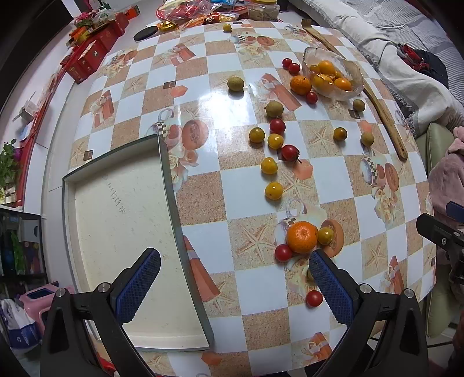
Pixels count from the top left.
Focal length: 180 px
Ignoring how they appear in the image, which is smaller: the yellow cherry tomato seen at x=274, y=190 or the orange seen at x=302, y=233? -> yellow cherry tomato
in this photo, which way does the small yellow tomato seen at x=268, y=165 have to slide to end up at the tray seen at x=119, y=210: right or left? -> left
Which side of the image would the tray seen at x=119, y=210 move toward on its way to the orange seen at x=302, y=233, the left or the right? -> right
